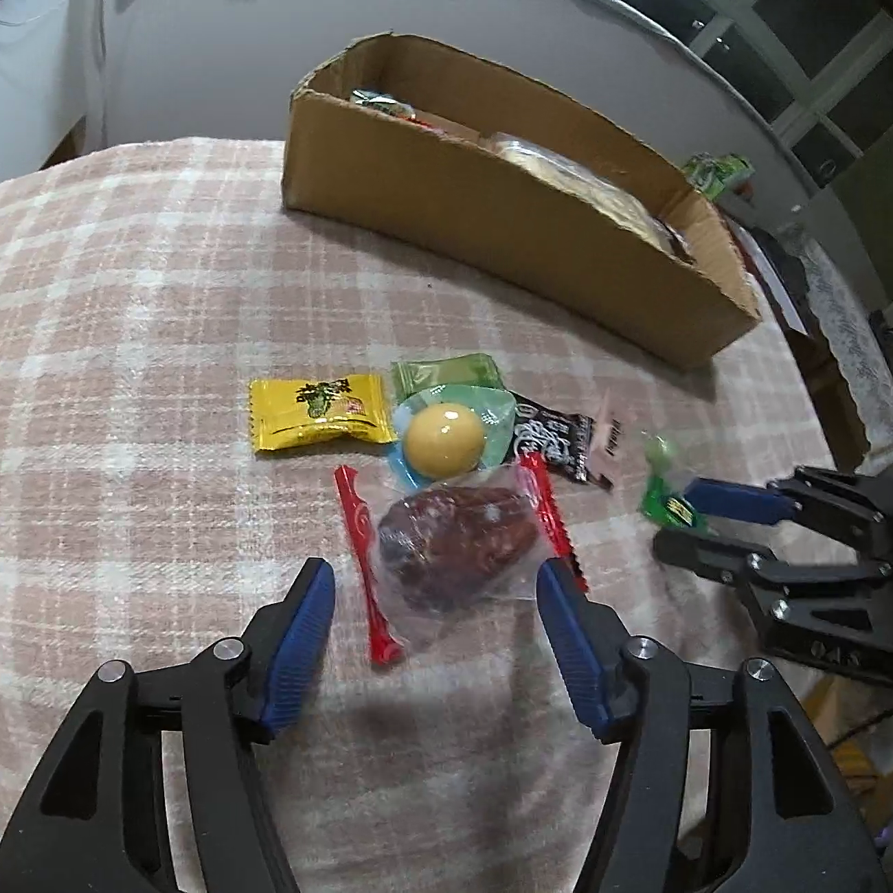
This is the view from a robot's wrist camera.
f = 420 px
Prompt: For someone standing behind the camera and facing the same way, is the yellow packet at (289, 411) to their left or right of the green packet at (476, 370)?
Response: Left.

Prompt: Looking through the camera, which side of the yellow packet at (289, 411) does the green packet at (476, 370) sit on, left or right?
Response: Right.

